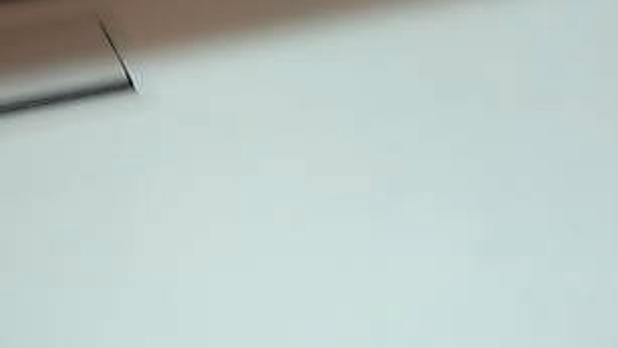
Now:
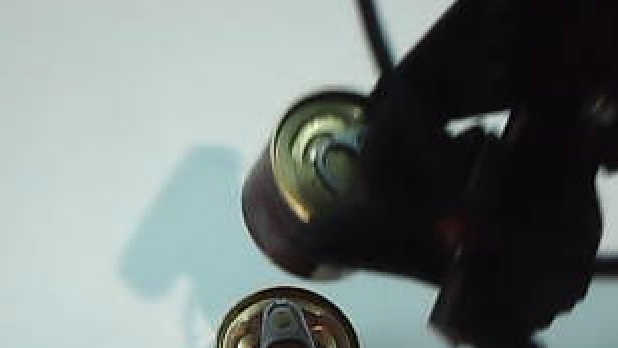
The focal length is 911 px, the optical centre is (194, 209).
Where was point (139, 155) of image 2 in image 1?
out of view
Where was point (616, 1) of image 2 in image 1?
moved
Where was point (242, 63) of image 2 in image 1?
[279, 286]
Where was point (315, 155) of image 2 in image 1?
moved
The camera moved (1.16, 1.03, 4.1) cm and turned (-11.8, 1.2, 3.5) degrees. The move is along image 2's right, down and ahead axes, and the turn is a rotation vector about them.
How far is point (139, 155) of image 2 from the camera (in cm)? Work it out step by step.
Same point in image 1: out of view, so can't triangulate
Estimated depth ≈ 43.6 cm
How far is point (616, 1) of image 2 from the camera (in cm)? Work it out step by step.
Same point in image 1: it moved, so can't triangulate
Estimated depth ≈ 19.1 cm
